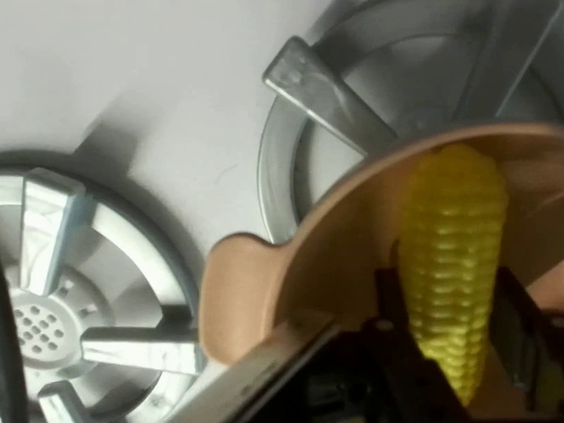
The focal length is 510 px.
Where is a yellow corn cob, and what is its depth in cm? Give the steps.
Pixel: (456, 200)
Opposite edges: (398, 265), (494, 279)
Span in the image = √((494 − 398)² + (279 − 265)²) = 97 px
Physical span ≈ 2.8 cm
Distance = focal length × physical span ÷ span in the image = 510 × 2.8 ÷ 97 = 14.7 cm
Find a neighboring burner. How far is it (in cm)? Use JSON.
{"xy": [100, 285], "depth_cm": 20.8}
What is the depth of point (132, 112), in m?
0.187
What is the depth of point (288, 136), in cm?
18.1
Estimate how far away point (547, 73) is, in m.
0.180
